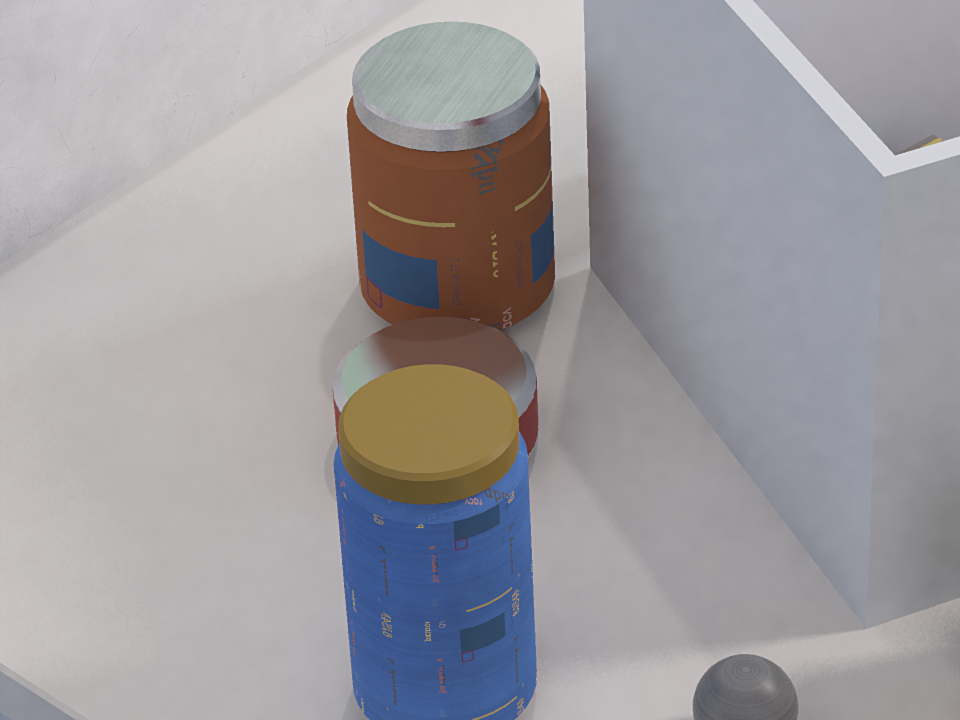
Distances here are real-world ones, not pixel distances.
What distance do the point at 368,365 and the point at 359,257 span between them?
85 millimetres

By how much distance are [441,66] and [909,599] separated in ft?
1.009

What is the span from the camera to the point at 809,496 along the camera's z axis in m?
1.406

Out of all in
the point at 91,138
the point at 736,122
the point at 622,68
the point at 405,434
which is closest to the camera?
the point at 405,434

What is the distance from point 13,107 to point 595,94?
0.261 meters

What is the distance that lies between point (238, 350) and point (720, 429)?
21.8cm

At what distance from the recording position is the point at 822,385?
4.461 feet

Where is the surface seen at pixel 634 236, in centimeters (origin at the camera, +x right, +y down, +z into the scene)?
(6.6, -5.3, 151.1)

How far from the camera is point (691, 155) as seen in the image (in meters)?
1.421

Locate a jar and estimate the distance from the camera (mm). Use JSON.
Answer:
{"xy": [452, 176], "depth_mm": 1478}

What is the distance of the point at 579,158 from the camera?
1642 mm

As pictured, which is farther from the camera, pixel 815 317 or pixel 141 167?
pixel 141 167

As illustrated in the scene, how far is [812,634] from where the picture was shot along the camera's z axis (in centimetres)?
138.8

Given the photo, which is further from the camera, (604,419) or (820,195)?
(604,419)

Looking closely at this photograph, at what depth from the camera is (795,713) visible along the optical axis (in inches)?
52.04

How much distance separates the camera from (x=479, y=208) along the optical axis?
4.891 feet

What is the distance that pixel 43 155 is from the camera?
159.0 centimetres

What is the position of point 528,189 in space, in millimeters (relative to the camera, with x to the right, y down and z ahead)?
(21, -73, 1502)
